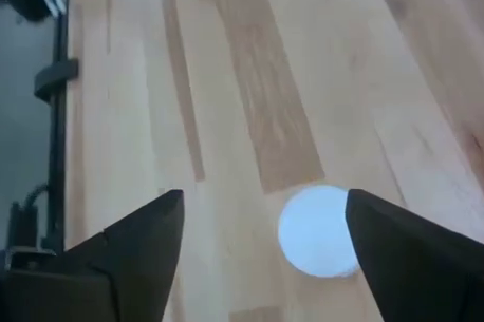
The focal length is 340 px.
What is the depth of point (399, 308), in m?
0.08
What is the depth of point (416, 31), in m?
0.26
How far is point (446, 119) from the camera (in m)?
0.23
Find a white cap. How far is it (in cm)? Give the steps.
Location: (313, 232)
Endpoints: (308, 188), (322, 276)
Size in the image = √((322 − 308)² + (276 − 188)²) = 89 px
Physical size ≈ 4.3 cm
Depth = focal length × physical size / size in the image = 340 × 4.3 / 89 = 16.4 cm
